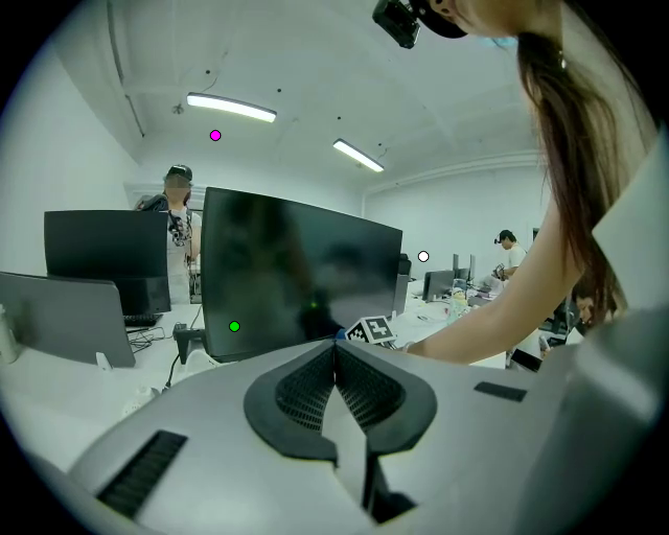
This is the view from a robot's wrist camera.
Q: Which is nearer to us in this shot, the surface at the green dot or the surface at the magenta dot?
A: surface at the green dot
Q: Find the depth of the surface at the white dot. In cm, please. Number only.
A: 304
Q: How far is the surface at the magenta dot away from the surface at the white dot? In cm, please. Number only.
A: 484
